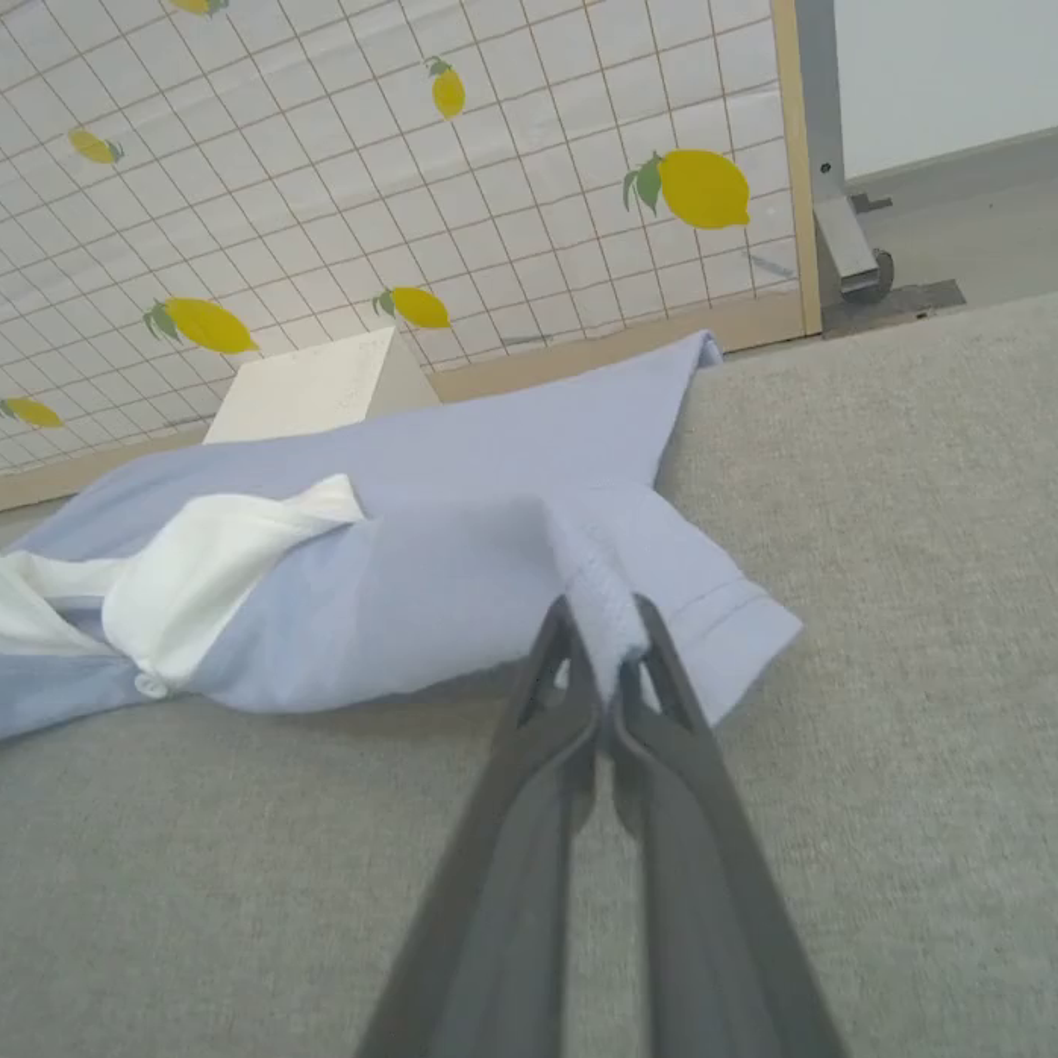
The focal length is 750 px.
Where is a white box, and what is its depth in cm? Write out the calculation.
Position in the image: (320, 388)
Edge pixels: (217, 412), (420, 363)
Span in pixels = sqrt((420 - 217)^2 + (412 - 363)^2) = 209 px
Actual span: about 22.8 cm
Distance from the camera = focal length * actual span / span in pixels = 750 * 22.8 / 209 = 81.8 cm
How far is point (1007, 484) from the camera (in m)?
0.237
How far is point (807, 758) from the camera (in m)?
0.202
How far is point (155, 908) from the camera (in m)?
0.220
